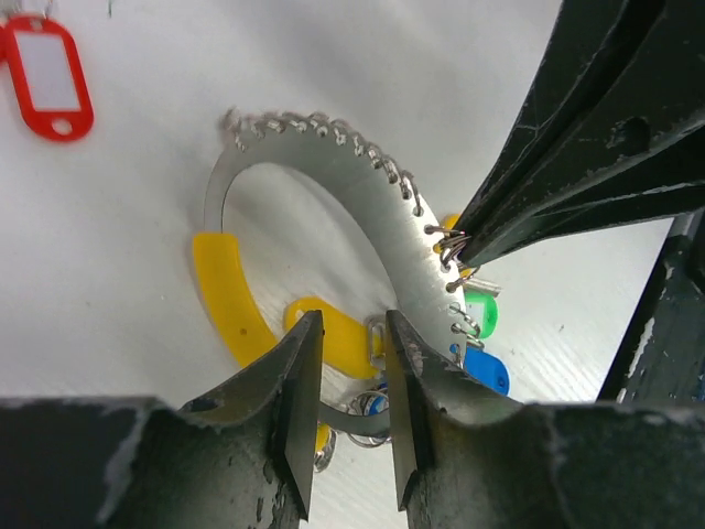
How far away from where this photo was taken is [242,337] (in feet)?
0.533

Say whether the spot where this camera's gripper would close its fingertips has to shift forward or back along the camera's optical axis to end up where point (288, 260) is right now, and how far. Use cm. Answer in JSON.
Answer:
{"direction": "forward", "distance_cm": 3.4}

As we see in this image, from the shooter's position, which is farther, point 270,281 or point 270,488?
point 270,281

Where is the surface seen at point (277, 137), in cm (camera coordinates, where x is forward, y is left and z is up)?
(15.2, 2.9, 4.5)

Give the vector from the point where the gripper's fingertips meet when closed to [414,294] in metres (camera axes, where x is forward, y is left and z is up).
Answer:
(0.013, -0.023, 0.007)

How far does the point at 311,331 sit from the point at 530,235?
3.27 inches

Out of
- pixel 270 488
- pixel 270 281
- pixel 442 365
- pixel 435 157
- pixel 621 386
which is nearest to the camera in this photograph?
pixel 270 488

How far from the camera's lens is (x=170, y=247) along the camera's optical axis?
165mm

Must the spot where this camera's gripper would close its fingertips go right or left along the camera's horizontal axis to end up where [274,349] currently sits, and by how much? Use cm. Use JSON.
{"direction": "left", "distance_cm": 1.8}

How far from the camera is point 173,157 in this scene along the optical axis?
0.561 ft

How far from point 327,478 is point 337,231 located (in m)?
0.104

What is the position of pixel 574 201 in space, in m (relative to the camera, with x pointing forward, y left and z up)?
(0.126, -0.064, 0.019)

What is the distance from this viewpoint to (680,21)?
74 millimetres

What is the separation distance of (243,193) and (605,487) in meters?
0.170

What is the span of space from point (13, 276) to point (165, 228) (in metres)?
0.050

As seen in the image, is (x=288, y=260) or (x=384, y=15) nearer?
(x=288, y=260)

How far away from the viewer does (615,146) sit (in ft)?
0.312

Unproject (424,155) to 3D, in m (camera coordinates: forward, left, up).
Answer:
(0.223, -0.034, 0.056)

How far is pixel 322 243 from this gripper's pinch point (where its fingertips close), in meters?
0.052

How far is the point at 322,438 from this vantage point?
17.5cm

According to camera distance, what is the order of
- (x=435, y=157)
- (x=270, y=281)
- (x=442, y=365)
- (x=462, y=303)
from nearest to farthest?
(x=442, y=365) < (x=462, y=303) < (x=270, y=281) < (x=435, y=157)

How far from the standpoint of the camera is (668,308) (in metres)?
0.281

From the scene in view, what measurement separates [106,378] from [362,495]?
0.111m

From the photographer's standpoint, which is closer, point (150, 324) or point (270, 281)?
point (150, 324)

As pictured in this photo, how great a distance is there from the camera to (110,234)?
0.157 meters

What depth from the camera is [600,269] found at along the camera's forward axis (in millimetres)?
265

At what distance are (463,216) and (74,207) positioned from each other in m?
0.139
